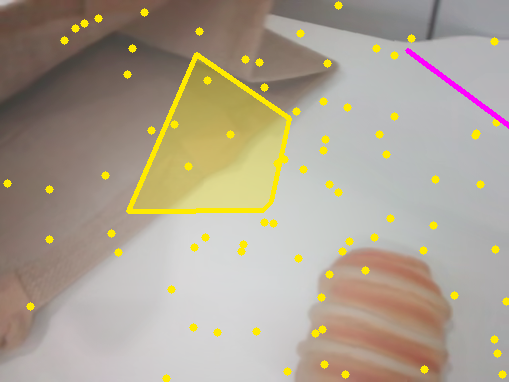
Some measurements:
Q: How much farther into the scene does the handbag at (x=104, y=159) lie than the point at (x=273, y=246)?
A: 52mm
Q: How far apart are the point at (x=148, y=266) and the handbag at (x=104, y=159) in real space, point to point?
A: 92mm
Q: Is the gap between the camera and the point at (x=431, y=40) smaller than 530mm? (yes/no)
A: yes
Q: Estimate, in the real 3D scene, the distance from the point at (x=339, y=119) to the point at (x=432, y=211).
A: 90mm
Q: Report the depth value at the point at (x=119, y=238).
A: 298mm
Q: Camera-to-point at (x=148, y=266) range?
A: 287mm
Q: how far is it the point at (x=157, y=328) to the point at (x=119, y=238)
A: 64mm
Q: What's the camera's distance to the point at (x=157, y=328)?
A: 265mm
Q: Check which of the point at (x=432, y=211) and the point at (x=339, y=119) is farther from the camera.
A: the point at (x=339, y=119)
